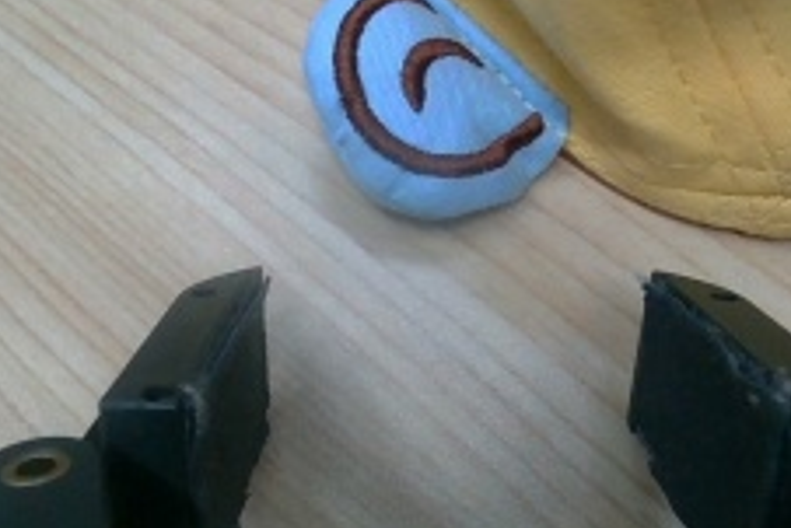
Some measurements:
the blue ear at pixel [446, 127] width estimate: 4.3 centimetres.
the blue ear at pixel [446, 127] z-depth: 11.8 centimetres.
